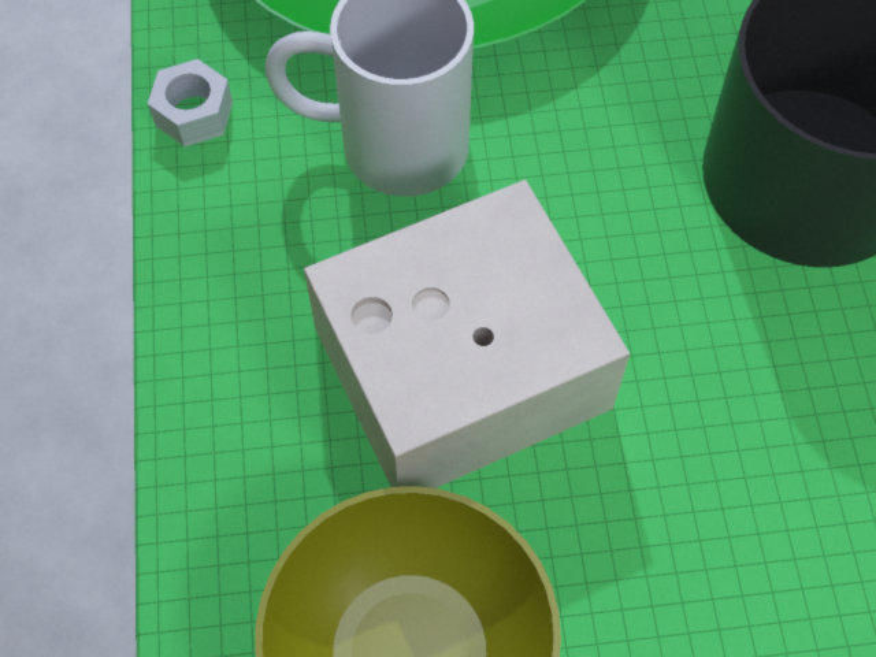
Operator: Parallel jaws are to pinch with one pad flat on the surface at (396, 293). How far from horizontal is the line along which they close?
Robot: 90°
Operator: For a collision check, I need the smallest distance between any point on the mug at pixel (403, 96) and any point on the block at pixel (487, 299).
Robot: 49 mm
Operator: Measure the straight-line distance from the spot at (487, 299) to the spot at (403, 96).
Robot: 106 mm
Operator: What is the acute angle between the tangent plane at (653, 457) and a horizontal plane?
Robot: 0°
